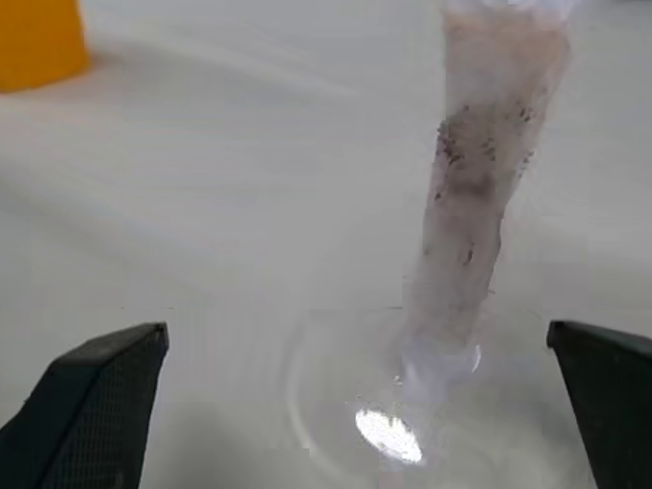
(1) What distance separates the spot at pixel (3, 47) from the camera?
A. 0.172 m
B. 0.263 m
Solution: B.
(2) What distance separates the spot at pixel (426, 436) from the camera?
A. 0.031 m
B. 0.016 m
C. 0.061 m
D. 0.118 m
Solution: D.
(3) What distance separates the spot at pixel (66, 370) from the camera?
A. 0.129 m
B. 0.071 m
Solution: B.
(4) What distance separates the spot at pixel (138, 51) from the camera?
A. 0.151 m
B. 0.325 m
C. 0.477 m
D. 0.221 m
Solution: B.
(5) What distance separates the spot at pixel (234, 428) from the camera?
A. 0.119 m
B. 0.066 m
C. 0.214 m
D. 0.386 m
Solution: A.
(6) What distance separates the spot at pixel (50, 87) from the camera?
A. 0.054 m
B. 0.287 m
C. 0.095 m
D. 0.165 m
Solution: B.
